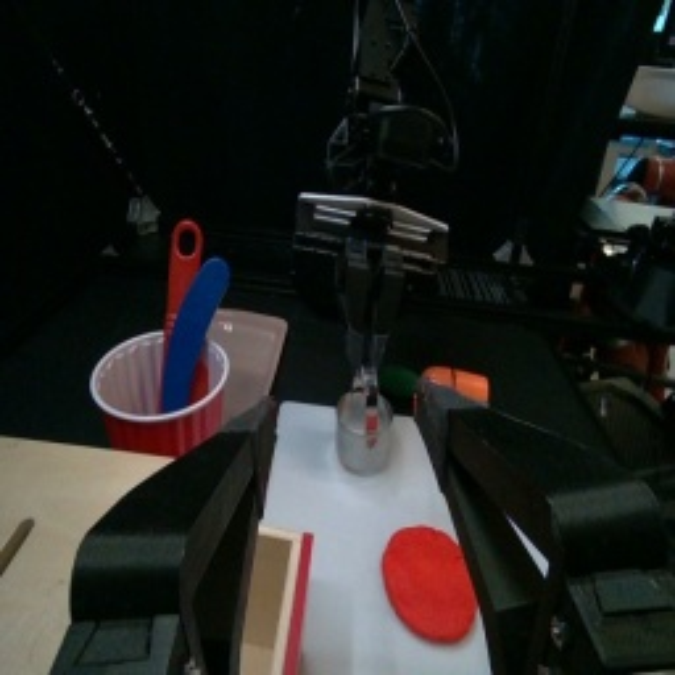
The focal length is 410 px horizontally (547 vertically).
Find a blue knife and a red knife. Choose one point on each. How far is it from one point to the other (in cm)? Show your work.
Blue knife: at (196, 317), depth ~ 33.3 cm
Red knife: at (177, 270), depth ~ 33.9 cm
Offset in the image plane ~ 3.4 cm
Depth offset = 33.9 - 33.3 = 0.6 cm
Straight-line distance = sqrt(offset in the image plane**2 + depth offset**2) = sqrt(3.4**2 + 0.6**2) = 3.5 cm
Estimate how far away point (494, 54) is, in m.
0.817
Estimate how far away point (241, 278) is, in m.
0.703
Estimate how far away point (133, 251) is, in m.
0.738
